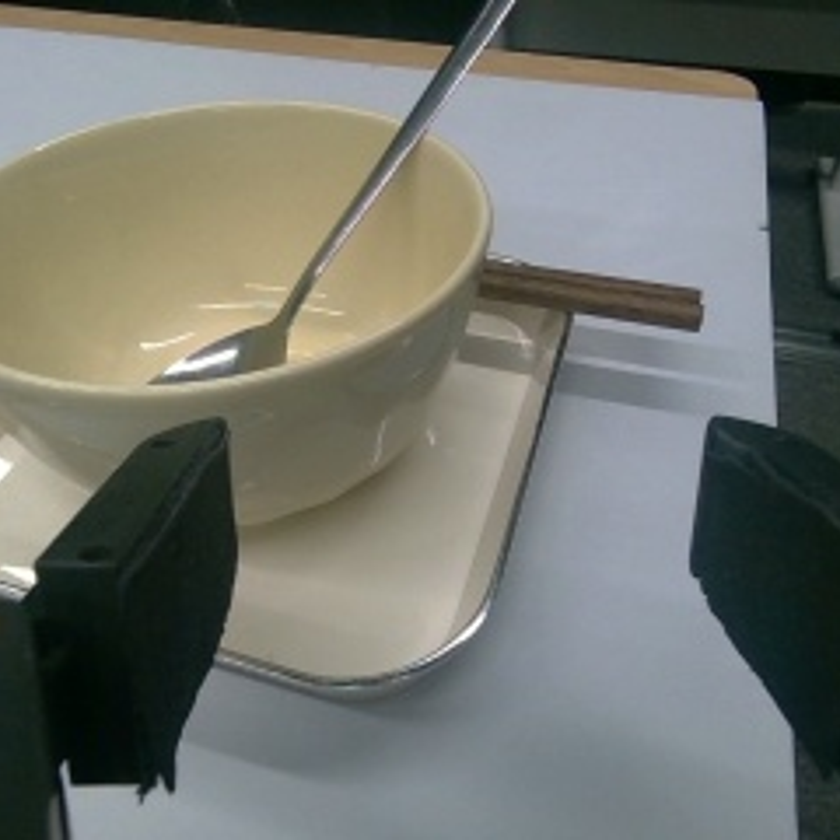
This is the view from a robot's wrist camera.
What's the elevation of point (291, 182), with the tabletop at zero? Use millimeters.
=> It's 50 mm up.
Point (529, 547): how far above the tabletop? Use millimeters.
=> It's 0 mm up.
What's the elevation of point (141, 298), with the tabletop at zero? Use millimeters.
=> Its height is 27 mm.
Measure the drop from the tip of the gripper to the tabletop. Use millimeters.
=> The drop is 66 mm.
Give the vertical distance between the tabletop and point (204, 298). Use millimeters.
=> It's 22 mm up.
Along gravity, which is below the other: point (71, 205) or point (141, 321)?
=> It's point (141, 321).
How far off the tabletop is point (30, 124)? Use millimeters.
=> It's 0 mm up.
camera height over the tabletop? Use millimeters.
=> The camera is at 150 mm.
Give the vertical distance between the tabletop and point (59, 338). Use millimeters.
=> It's 32 mm up.
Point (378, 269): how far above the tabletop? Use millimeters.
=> Its height is 35 mm.
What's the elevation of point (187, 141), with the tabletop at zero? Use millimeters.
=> It's 61 mm up.
